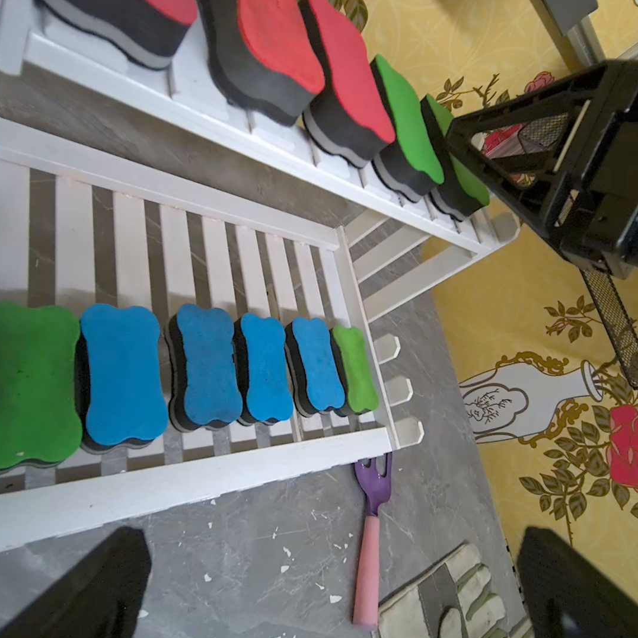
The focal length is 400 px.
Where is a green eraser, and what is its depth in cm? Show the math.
Location: (26, 428)
Endpoints: (24, 462), (36, 308)
Apparent span = √((36 - 24)² + (462 - 308)²) = 154 px
Physical span ≈ 6.6 cm
Depth = focal length × physical span / apparent span = 400 × 6.6 / 154 = 17.1 cm
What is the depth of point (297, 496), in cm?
42.9
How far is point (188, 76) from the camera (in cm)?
12.9
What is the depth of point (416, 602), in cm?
48.0
